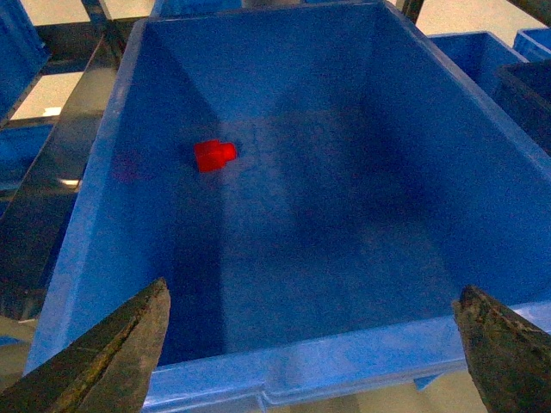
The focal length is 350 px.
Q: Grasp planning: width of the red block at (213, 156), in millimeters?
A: 61 mm
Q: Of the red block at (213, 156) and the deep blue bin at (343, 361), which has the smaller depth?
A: the deep blue bin
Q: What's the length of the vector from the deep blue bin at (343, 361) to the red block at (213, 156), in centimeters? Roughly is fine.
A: 39 cm
